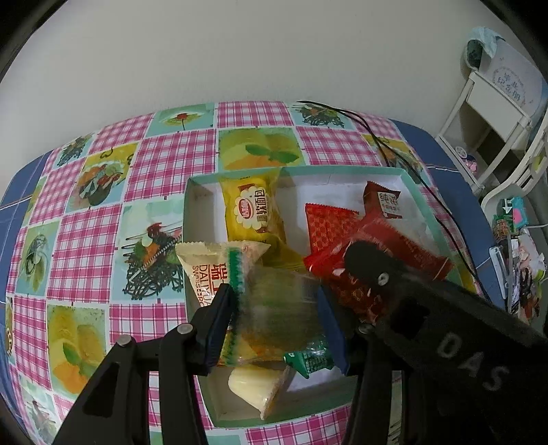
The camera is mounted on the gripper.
In this image, the depth of the spot at pixel [131, 111] is roughly 11.2 inches.
Along the optical axis, the spot at pixel [162, 179] is offset behind the spot at pixel [398, 241] by 5.1 inches.
The straight-line distance between the spot at pixel [131, 111] and the spot at pixel [173, 213] is 10.9 inches.
Ranking the spot at pixel [254, 314] and the spot at pixel [173, 213] by depth, the farther comes out as the spot at pixel [173, 213].
In this photo, of the spot at pixel [354, 237] and the spot at pixel [111, 290], the more distant one is the spot at pixel [111, 290].
Measured in 3D, the distance from the spot at pixel [354, 237] to the spot at pixel [254, 314] is 2.8 inches.
